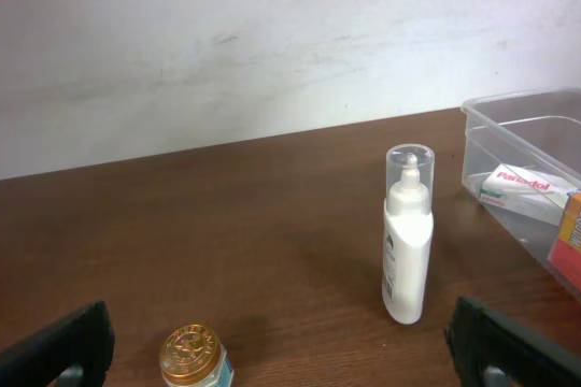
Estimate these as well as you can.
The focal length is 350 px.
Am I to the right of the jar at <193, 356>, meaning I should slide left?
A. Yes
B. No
A. Yes

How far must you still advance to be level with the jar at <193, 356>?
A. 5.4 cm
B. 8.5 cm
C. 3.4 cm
B. 8.5 cm

